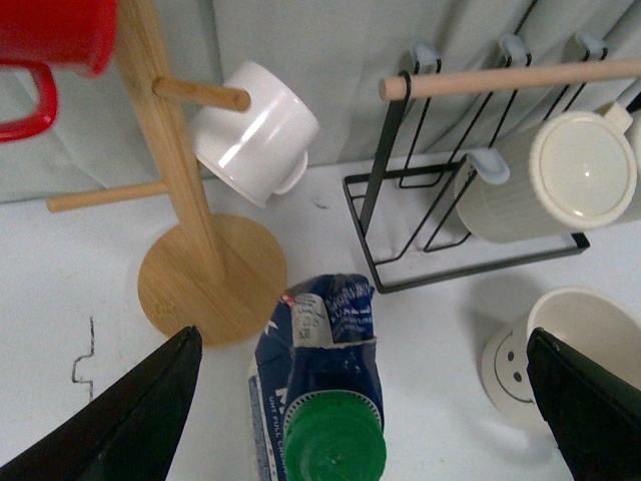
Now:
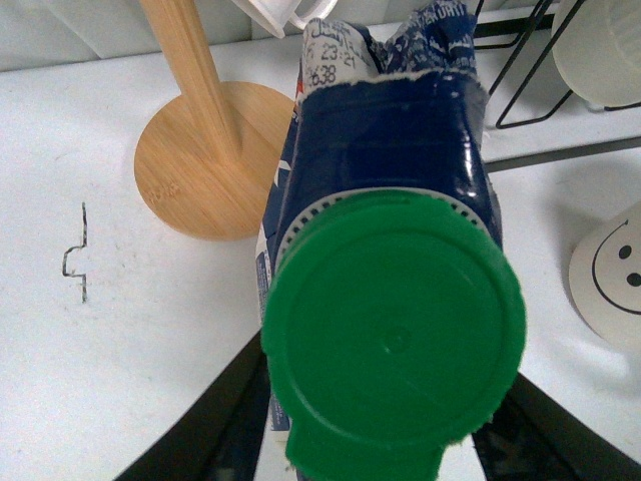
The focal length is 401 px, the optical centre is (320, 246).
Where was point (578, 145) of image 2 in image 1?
[485, 263]
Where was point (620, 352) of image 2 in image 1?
[521, 429]
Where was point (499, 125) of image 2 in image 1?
[427, 249]
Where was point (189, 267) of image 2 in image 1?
hidden
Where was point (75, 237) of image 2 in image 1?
[84, 348]
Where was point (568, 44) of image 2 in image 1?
[463, 207]
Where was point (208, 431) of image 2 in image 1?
on the gripper
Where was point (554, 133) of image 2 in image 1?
[467, 254]
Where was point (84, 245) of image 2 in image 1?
[92, 354]
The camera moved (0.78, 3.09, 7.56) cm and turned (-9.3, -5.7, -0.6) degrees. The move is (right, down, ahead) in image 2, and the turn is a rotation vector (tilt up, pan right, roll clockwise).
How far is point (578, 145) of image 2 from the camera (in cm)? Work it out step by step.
Same point in image 1: (485, 263)
Lens distortion: small
With the camera's turn undone = (485, 263) rotated by (9.3, 5.7, 0.6) degrees = (535, 199)
Shift in y = 199 − 145 = 54 px
Pixels from centre = 199 − 246 = -47 px
Depth = (focal length × move down − pixels from centre × move ahead) ÷ shift = (401 × 3.09 − (-47) × 7.56) ÷ 54 = (1239.09 − (-355.32)) ÷ 54 = 1594.41 ÷ 54 = 29.5 cm
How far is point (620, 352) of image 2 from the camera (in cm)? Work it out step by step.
Same point in image 1: (521, 429)
Lens distortion: small
With the camera's turn undone = (521, 429) rotated by (9.3, 5.7, 0.6) degrees = (558, 365)
Shift in x = 558 − 620 = -62 px
Pixels from centre = 558 − 320 = 238 px
Depth = (focal length × move right − pixels from centre × move ahead) ÷ shift = (401 × 0.78 − 238 × 7.56) ÷ (-62) = (312.78 − 1799.28) ÷ (-62) = -1486.5 ÷ (-62) = 24.0 cm
